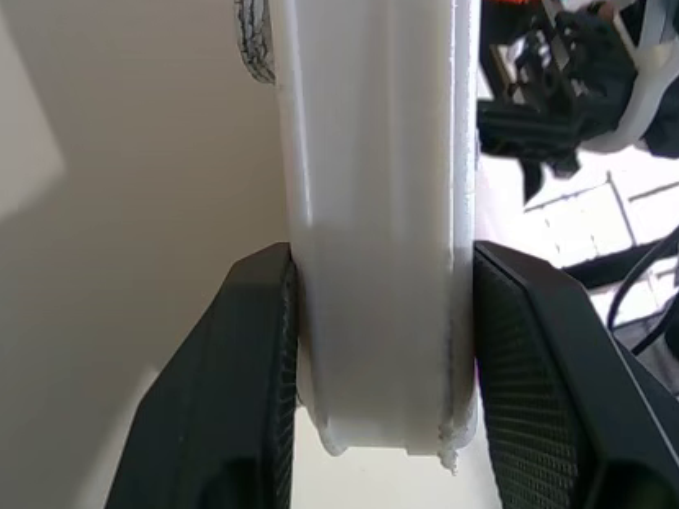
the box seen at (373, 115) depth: 79 mm
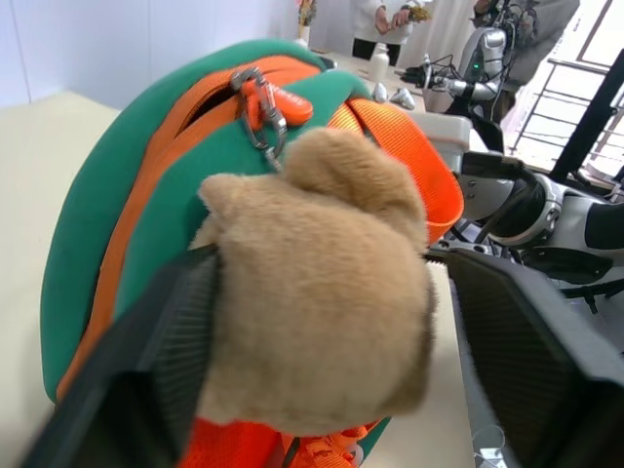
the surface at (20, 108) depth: 641 mm
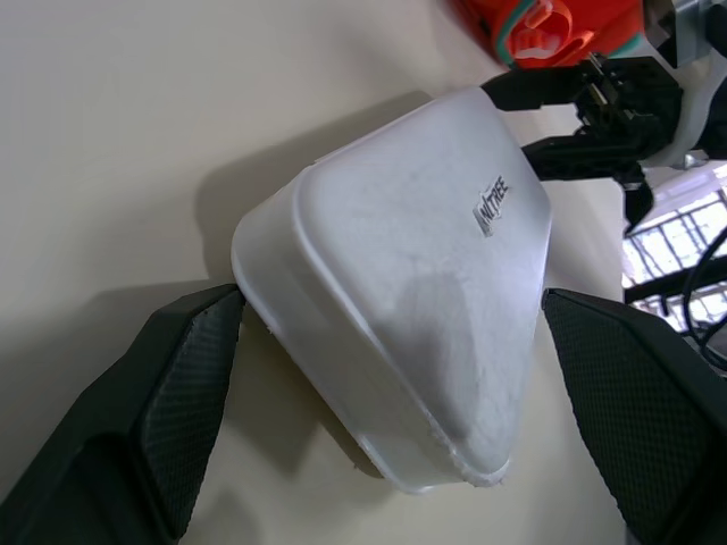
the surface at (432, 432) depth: 90 mm
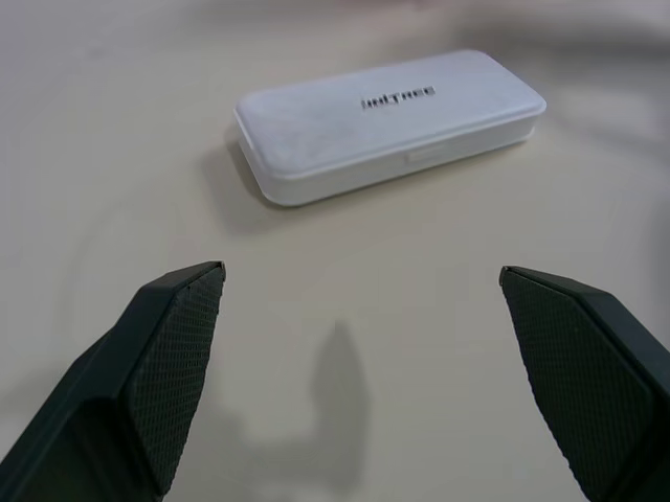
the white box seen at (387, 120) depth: 221 mm
